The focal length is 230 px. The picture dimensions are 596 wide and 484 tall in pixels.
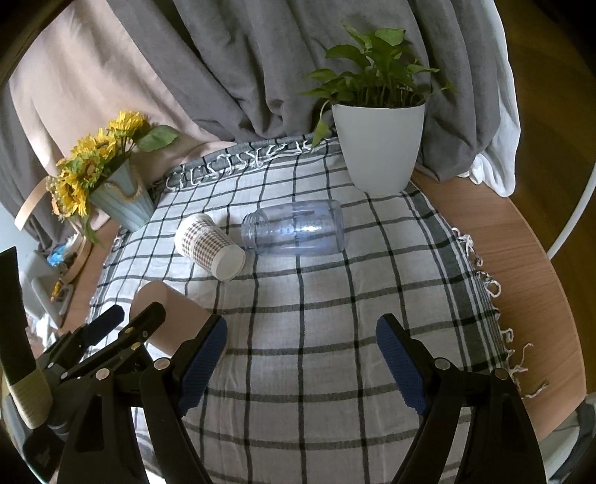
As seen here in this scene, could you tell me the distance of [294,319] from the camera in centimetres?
25.4

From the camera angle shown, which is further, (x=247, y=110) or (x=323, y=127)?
(x=247, y=110)

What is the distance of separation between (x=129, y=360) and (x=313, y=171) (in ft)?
1.388

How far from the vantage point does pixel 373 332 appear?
0.736 feet

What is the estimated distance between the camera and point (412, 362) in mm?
71

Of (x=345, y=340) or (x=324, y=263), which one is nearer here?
(x=345, y=340)

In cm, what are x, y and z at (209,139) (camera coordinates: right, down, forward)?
(-23.0, -29.4, 49.7)

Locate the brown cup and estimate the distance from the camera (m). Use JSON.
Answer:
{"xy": [168, 316], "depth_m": 0.175}

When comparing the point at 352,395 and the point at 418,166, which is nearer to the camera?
the point at 352,395

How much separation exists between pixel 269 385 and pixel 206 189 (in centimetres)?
43.5

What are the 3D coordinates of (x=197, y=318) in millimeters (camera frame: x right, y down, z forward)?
(-101, 63, 203)

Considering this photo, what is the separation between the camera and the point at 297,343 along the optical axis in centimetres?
23.6

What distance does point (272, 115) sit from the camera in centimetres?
42.5

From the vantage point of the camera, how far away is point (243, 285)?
0.297m

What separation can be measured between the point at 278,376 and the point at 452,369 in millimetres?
193

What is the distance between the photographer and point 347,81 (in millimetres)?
232

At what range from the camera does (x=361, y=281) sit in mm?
265

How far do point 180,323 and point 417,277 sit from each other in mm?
263
